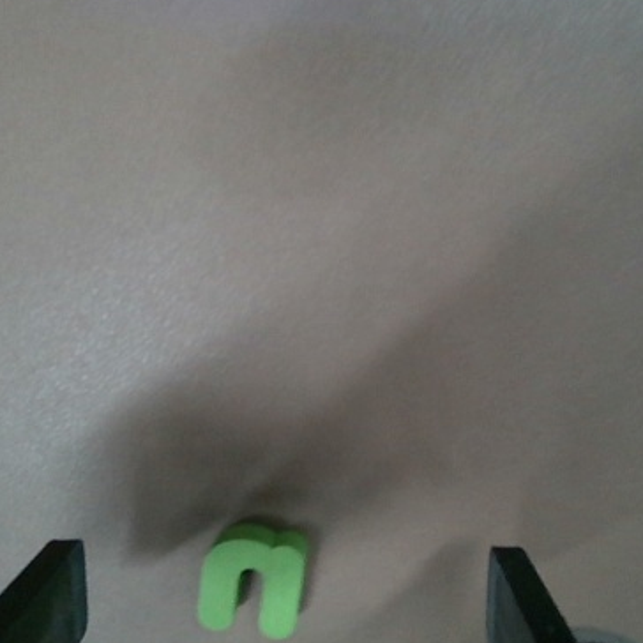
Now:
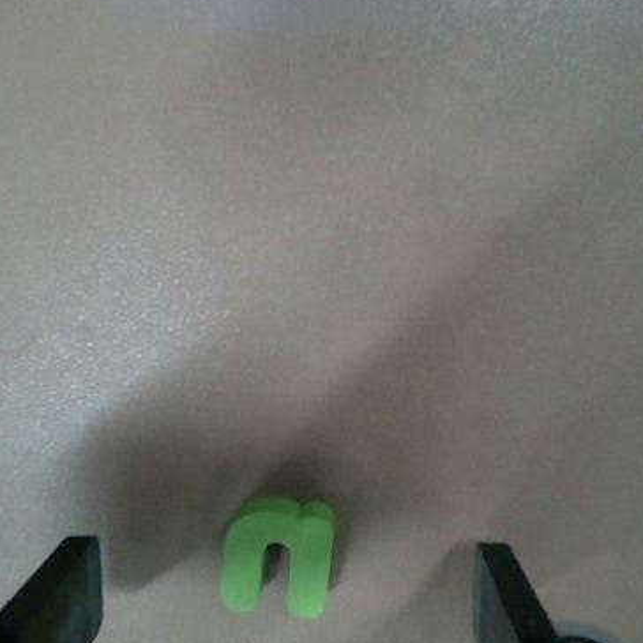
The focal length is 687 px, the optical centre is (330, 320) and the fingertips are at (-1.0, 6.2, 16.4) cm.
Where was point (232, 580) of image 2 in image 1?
[207, 601]
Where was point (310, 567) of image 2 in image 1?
[281, 593]
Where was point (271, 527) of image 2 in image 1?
[246, 554]
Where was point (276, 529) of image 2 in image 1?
[251, 556]
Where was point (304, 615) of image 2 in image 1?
[275, 635]
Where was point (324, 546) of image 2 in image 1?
[294, 574]
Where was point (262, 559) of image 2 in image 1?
[236, 583]
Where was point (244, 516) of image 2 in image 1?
[223, 542]
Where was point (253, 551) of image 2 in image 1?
[228, 575]
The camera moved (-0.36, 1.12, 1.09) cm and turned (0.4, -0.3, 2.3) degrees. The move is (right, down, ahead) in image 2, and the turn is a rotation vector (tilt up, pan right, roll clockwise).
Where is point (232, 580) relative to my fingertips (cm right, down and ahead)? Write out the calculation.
Same point in image 1: (207, 601)
Lens distortion: small
Corrected for the turn = (207, 601) rotated by (-0.4, 0.3, -2.3) degrees = (222, 611)
Disparity in y = 611 - 580 = 31 px
Pixels from centre = 611 - 320 = 291 px
Depth = (focal length * move down - pixels from centre * move ahead) / disparity = (687 * 1.12 - 291 * 1.09) / 31 = (769.44 - 317.19) / 31 = 452.25 / 31 = 14.6 cm
Right of the camera = (x - centre x) * depth / focal length = (232 - 330) * 14.6 / 687 = -2.1 cm
Down from the camera = (y - centre y) * depth / focal length = (580 - 320) * 14.6 / 687 = 5.5 cm
Offset = (right, down, depth) - fingertips = (-2.1, 5.5, 14.6) - (-1.0, 6.2, 16.4) = (-1.1, -0.7, -1.8) cm
Between the fingers? yes
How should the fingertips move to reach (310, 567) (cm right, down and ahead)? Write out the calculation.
Same point in image 1: (281, 593)
Lens distortion: small
Corrected for the turn = (281, 593) rotated by (-0.4, 0.3, -2.3) degrees = (296, 600)
Disparity in y = 600 - 567 = 33 px
Pixels from centre = 600 - 320 = 280 px
Depth = (focal length * move down - pixels from centre * move ahead) / disparity = (687 * 1.12 - 280 * 1.09) / 33 = (769.44 - 305.2) / 33 = 464.24 / 33 = 14.1 cm
Right of the camera = (x - centre x) * depth / focal length = (310 - 330) * 14.1 / 687 = -0.4 cm
Down from the camera = (y - centre y) * depth / focal length = (567 - 320) * 14.1 / 687 = 5.1 cm
Offset = (right, down, depth) - fingertips = (-0.4, 5.1, 14.1) - (-1.0, 6.2, 16.4) = (0.6, -1.1, -2.3) cm
Between the fingers? maybe
